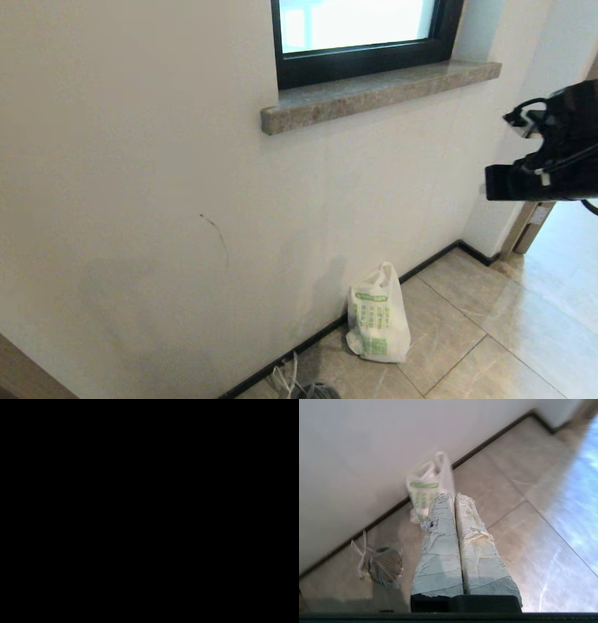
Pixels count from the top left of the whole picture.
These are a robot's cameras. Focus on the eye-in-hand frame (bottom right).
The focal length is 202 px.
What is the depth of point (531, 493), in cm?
103.6
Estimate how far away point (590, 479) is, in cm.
102.3
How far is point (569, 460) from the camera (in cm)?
106.1
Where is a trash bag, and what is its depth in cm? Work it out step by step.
Location: (425, 489)
Edges: (406, 490), (454, 483)
Apparent span = √((454 - 406)² + (490 - 483)²) = 49 px
Physical span ≈ 21.5 cm
Depth = focal length × physical span / apparent span = 202 × 21.5 / 49 = 88.6 cm
